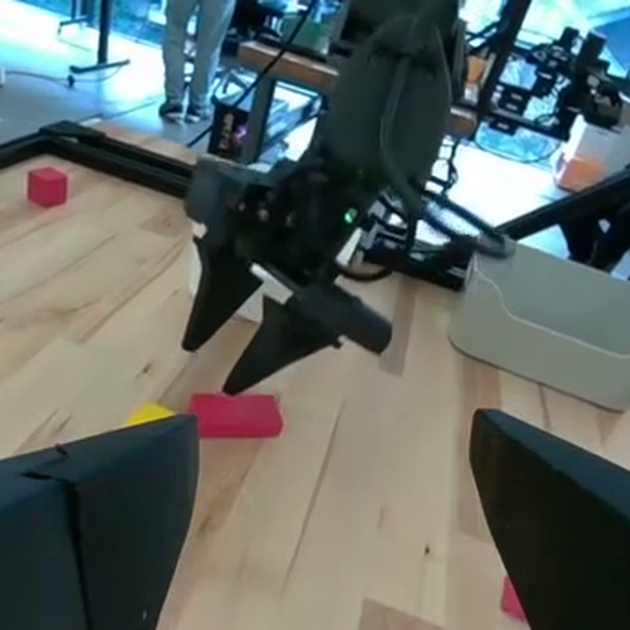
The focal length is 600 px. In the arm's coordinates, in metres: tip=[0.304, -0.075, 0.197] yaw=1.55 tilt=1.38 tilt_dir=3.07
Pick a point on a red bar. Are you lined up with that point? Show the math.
Red bar: at (235, 416)
Spot straight below the gripper: below the image
Gap right in the image ~ 0.010 m
Gap up in the image ~ 0.239 m
Image right, in the arm's axes = (cos(yaw), sin(yaw)) = (cos(1.55), sin(1.55)) = (0.021, 1.000)
Image up, in the arm's axes = (-sin(yaw), cos(yaw)) = (-1.000, 0.021)
Move = gap right * image right + gap up * image up = 0.010 * (0.021, 1.000) + 0.239 * (-1.000, 0.021) = (-0.239, 0.015) m
New position = tip + move = (0.304, -0.075) + (-0.239, 0.015) = (0.065, -0.060) m
Length of the move = sqrt((-0.239)**2 + 0.015**2) = 0.239 m
Lined up (within 0.02 m)? 0.239 >= 0.02, so no
